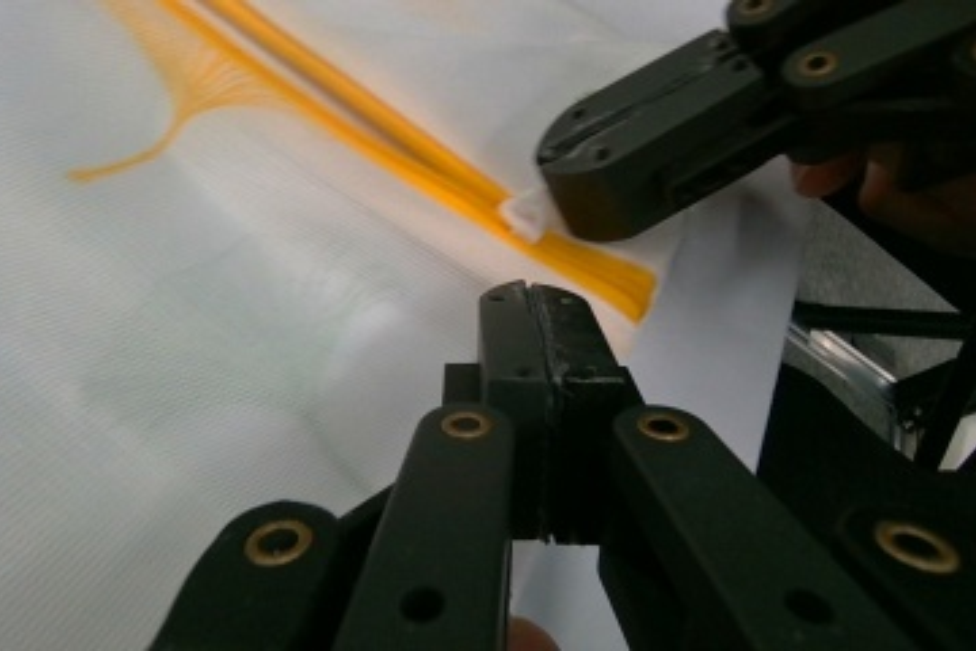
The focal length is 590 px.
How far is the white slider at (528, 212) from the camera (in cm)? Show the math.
Real size ≈ 1.1 cm
Edge pixels: (518, 192), (540, 236)
Apparent size = √((540 - 518)² + (236 - 192)²) = 49 px
Distance = focal length · real size / apparent size = 590 · 1.1 / 49 = 13.2 cm
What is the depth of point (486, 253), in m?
0.123
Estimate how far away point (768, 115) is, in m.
0.104
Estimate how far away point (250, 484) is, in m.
0.087
